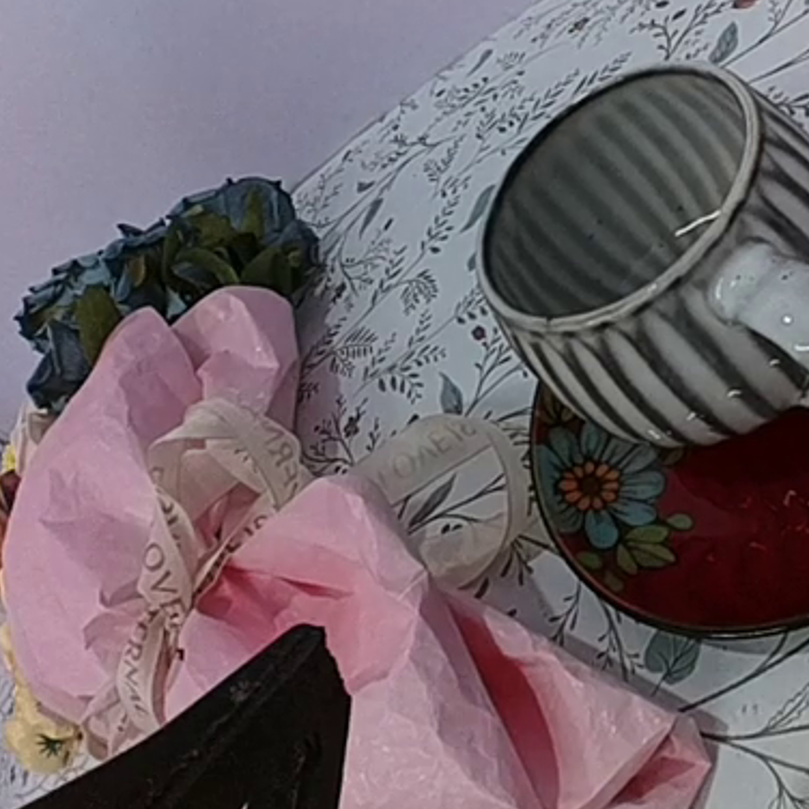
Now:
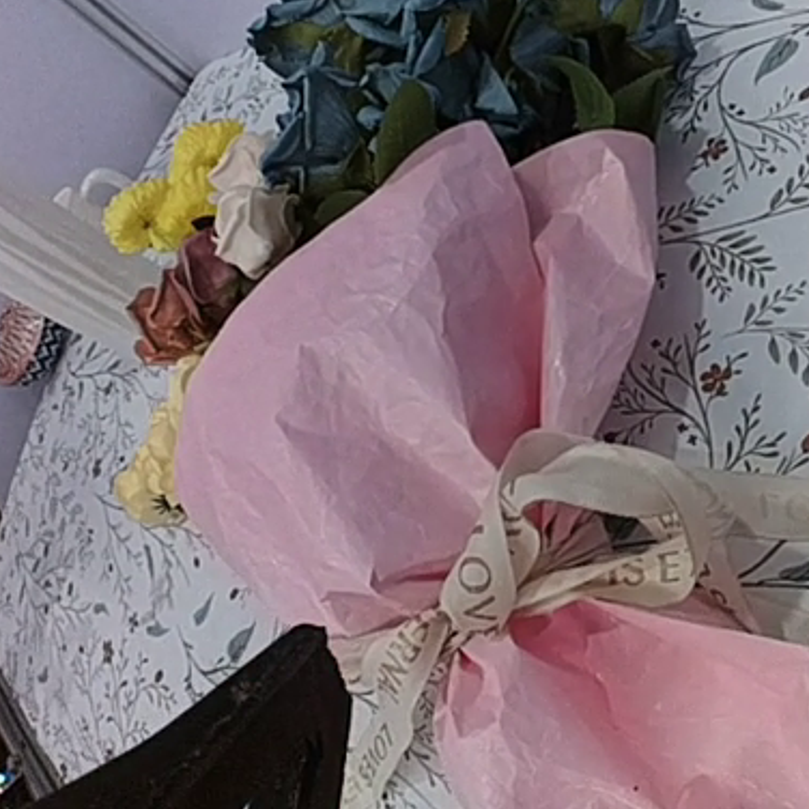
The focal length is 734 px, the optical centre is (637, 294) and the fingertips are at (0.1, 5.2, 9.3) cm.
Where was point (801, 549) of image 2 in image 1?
[419, 498]
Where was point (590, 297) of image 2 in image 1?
[231, 386]
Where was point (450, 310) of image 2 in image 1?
[133, 412]
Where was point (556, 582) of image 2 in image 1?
[213, 555]
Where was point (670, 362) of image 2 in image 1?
[326, 434]
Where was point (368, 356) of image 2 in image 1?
[88, 457]
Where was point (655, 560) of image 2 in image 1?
[260, 508]
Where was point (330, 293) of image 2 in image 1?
[63, 431]
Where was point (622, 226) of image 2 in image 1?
[250, 341]
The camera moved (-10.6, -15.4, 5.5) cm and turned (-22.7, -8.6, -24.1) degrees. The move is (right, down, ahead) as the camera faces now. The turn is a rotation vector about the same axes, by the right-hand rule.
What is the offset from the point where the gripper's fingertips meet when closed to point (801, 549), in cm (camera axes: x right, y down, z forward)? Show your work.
In image 1: (419, 498)
Lens distortion: large, but it mostly cancels out here
With the camera's turn undone = (419, 498) rotated by (22.7, 8.6, 24.1) degrees = (533, 128)
Disparity in y = 128 - 549 = -421 px
Pixels from centre = 128 - 294 = -166 px
Depth = (focal length * move down - pixels from centre * move ahead) / disparity = (734 * (-15.4) - (-166) * 5.5) / (-421) = (-11303.6 - (-913)) / (-421) = -10390.6 / (-421) = 24.7 cm
Right of the camera: about 5.9 cm
Down from the camera: about 9.1 cm
Offset = (right, down, depth) - fingertips = (5.9, 9.1, 24.7) - (0.1, 5.2, 9.3) = (5.8, 3.9, 15.4) cm
Between the fingers? no
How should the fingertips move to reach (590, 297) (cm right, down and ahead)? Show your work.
In image 1: (231, 386)
Lens distortion: large, but it mostly cancels out here
With the camera's turn undone = (231, 386) rotated by (22.7, 8.6, 24.1) degrees = (399, -54)
Disparity in y = -54 - 297 = -351 px
Pixels from centre = -54 - 294 = -348 px
Depth = (focal length * move down - pixels from centre * move ahead) / disparity = (734 * (-15.4) - (-348) * 5.5) / (-351) = (-11303.6 - (-1914)) / (-351) = -9389.6 / (-351) = 26.8 cm
Right of the camera = (x - centre x) * depth / focal length = (590 - 637) * 26.8 / 734 = -1.7 cm
Down from the camera = (y - centre y) * depth / focal length = (297 - 294) * 26.8 / 734 = 0.1 cm
Offset = (right, down, depth) - fingertips = (-1.7, 0.1, 26.8) - (0.1, 5.2, 9.3) = (-1.8, -5.1, 17.5) cm
Between the fingers? no
